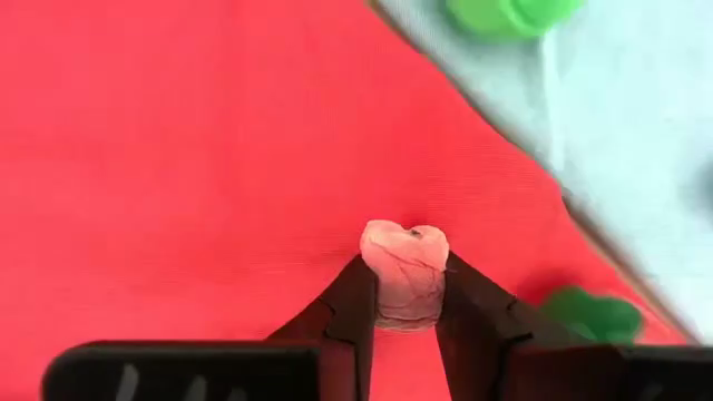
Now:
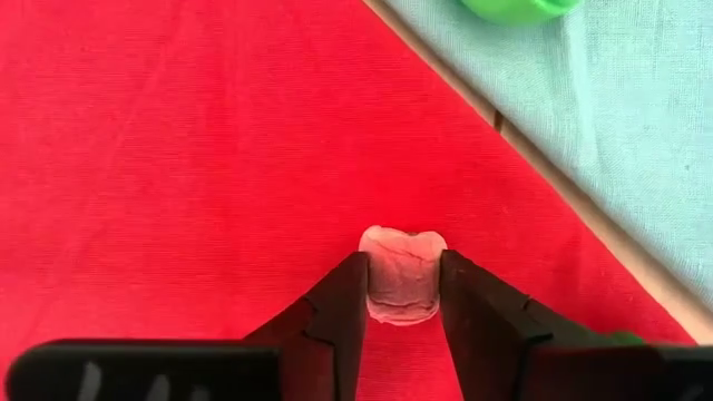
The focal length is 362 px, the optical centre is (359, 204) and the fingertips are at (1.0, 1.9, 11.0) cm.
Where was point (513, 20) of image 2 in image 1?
[496, 39]
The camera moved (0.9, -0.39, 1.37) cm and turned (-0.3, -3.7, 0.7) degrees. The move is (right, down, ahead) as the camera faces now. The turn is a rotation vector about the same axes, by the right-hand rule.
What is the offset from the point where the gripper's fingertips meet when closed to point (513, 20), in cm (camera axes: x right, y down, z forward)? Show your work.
Same point in image 1: (496, 39)
Lens distortion: small
Without the rotation = (496, 39) rotated by (0.3, 3.7, -0.7) degrees = (522, 30)
Disparity in y = 30 - 20 = 10 px
Pixels from centre = 30 - 204 = -174 px
Depth = (focal length * move down - pixels from centre * move ahead) / disparity = (362 * (-0.39) - (-174) * 1.37) / 10 = (-141.18 - (-238.38)) / 10 = 97.2 / 10 = 9.7 cm
Right of the camera = (x - centre x) * depth / focal length = (513 - 359) * 9.7 / 362 = 4.1 cm
Down from the camera = (y - centre y) * depth / focal length = (20 - 204) * 9.7 / 362 = -4.9 cm
Offset = (right, down, depth) - fingertips = (4.1, -4.9, 9.7) - (1.0, 1.9, 11.0) = (3.1, -6.8, -1.3) cm
If I closed now, would that point be between the fingertips? no
